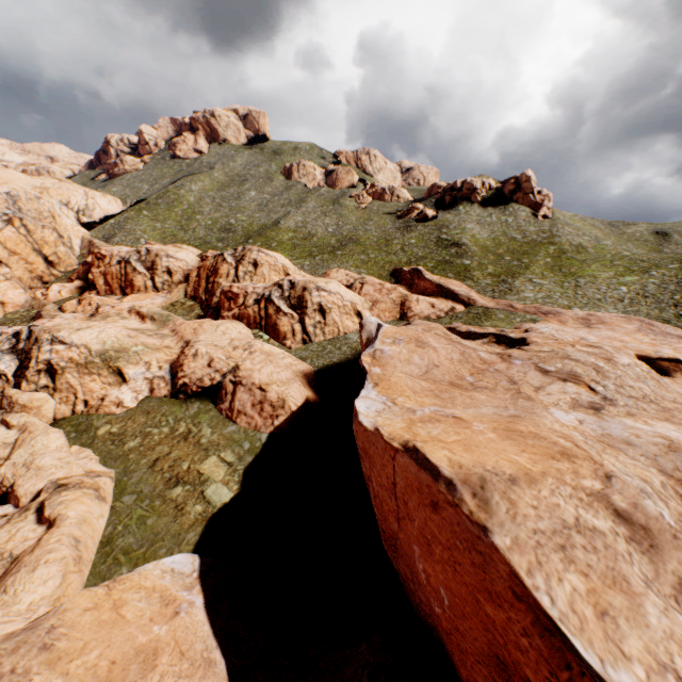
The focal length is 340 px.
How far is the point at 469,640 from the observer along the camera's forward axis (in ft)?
33.9

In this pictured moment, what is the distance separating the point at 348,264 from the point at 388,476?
1944 inches

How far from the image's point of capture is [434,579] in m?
11.2

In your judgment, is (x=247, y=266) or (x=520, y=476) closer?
(x=520, y=476)

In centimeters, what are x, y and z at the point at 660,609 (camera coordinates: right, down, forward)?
(806, 677, 861)

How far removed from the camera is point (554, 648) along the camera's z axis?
7711 mm

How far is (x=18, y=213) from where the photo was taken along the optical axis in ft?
181

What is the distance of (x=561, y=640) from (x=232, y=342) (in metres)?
32.4

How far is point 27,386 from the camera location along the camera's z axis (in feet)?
96.7

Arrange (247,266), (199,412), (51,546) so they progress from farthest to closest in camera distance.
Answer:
(247,266) → (199,412) → (51,546)

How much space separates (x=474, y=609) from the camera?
9.77 m

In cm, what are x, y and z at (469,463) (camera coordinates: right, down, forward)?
(441, 419, 1171)

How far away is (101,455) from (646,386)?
37395 mm

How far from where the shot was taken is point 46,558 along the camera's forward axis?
14.8m

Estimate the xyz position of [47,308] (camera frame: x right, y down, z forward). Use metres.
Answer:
(-42.80, -4.74, 49.72)

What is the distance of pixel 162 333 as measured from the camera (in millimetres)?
39906

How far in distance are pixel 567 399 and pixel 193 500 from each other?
23347 millimetres

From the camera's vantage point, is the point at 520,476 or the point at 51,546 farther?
the point at 51,546

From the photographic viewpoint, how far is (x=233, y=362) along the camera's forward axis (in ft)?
102

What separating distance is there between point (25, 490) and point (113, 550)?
7413mm

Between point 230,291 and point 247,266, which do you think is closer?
point 230,291

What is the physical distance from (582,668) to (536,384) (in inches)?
610

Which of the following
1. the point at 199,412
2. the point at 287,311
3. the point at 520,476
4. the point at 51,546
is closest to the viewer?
the point at 520,476
